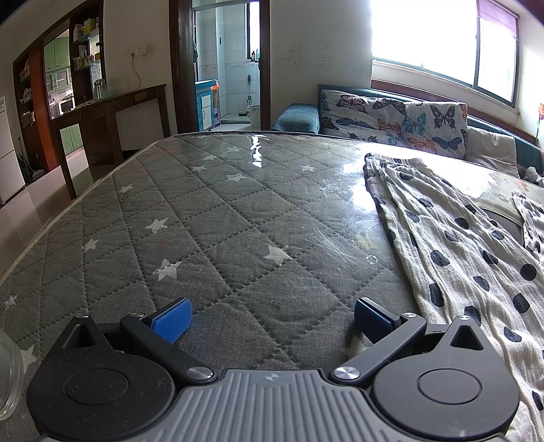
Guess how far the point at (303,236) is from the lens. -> around 215 millimetres
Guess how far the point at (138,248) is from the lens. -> around 202 millimetres
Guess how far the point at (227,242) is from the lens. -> around 209 millimetres
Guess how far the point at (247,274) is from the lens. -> around 180 millimetres
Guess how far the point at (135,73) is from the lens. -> around 1676 millimetres
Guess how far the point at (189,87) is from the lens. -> around 1900 millimetres
